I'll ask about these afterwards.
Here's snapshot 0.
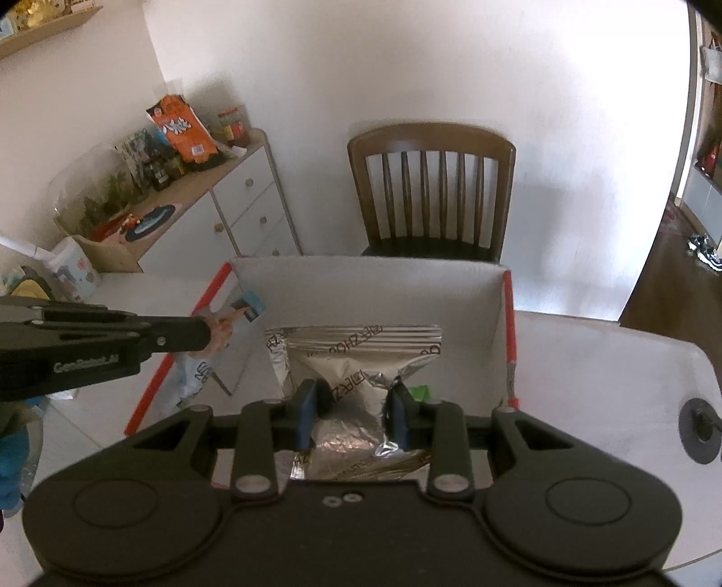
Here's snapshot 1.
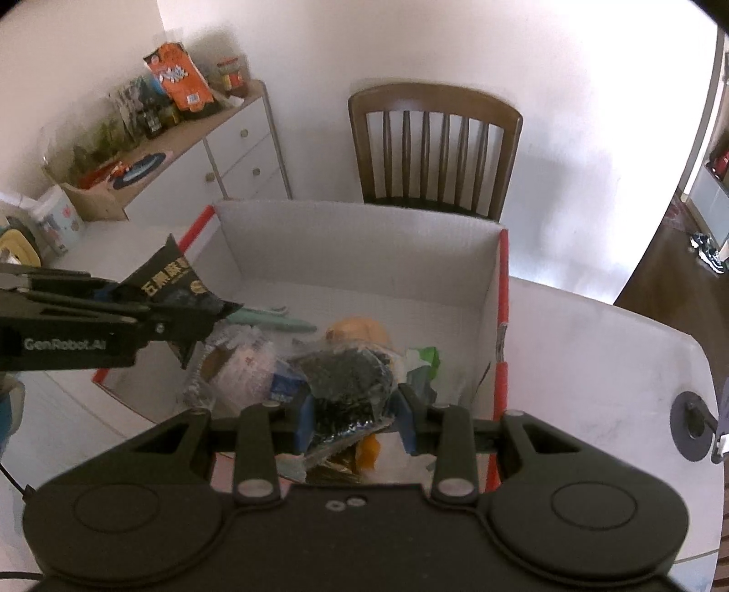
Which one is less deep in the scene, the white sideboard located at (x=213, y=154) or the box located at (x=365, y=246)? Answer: The box.
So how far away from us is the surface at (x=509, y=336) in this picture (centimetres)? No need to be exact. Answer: 31 cm.
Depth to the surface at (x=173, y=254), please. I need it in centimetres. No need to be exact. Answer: 18 cm.
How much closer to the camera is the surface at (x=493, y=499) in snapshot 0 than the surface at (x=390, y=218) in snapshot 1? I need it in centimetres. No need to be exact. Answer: 22 cm.
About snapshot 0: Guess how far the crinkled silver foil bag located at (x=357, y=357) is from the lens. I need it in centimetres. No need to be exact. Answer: 15 cm.
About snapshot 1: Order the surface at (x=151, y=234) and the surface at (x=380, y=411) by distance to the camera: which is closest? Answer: The surface at (x=380, y=411).
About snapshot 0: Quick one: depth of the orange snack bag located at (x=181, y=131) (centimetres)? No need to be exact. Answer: 76 cm.
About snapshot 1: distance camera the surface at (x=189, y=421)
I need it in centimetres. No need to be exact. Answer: 8 cm.
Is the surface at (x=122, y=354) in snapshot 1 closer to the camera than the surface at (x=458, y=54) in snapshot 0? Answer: Yes.
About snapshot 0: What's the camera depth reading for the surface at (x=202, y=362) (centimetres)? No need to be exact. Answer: 20 cm.
